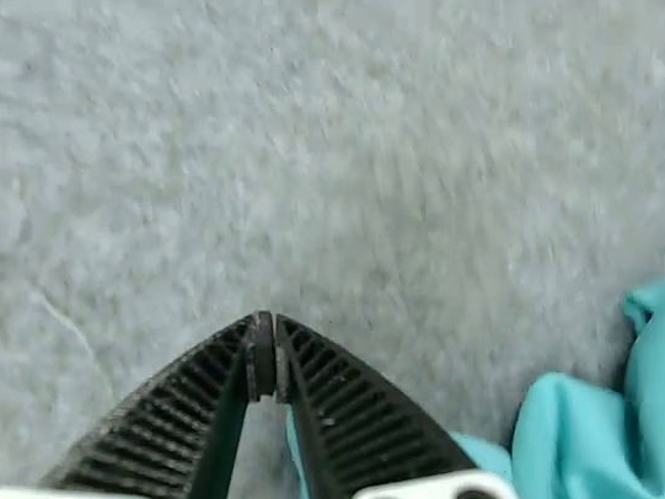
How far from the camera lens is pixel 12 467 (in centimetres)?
14.4

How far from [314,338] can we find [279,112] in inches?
3.88

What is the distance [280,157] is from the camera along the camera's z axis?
187 millimetres

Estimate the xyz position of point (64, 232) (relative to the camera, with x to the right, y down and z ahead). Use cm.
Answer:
(-7.9, -0.5, 16.1)

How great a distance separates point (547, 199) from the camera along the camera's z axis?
0.218 meters

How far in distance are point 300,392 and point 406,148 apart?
0.398ft

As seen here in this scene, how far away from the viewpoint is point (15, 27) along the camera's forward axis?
16.7 cm

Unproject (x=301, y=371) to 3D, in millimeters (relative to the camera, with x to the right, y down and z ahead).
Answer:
(-6, 24, 109)

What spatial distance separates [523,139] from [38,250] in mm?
175

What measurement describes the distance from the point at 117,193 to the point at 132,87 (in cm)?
3.6

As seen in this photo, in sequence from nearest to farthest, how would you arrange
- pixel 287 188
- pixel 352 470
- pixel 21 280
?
1. pixel 352 470
2. pixel 21 280
3. pixel 287 188

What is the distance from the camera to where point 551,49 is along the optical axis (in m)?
0.234

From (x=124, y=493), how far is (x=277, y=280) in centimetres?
10.3

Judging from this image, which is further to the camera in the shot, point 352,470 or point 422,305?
point 422,305

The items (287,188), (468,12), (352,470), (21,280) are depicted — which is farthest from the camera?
(468,12)

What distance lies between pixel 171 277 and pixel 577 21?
0.198 meters

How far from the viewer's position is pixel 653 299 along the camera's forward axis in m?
0.216

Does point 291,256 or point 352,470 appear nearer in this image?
point 352,470

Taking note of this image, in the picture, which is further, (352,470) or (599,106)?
(599,106)

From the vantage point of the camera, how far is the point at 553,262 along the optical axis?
213 mm

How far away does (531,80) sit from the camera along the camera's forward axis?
0.746ft

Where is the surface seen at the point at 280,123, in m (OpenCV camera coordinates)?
(-0.018, -0.043, 0.190)

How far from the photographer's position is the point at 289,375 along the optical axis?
11.5 cm
